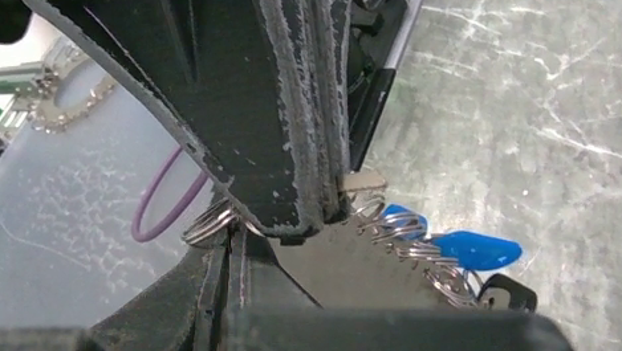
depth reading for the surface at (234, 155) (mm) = 106
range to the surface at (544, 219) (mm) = 353
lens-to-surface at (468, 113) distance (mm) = 422
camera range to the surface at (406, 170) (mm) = 417
